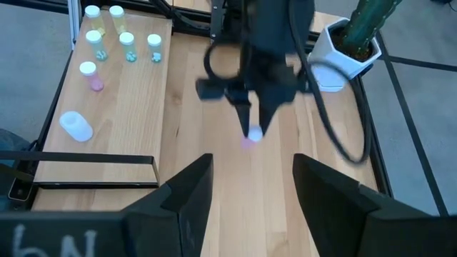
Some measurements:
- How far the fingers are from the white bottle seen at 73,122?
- 36.2 cm
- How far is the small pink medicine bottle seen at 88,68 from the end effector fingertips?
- 41.3 cm
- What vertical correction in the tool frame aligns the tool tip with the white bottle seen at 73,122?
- down 6.6 cm
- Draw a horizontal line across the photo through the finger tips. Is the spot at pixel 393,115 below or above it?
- above
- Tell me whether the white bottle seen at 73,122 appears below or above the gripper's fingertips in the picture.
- above
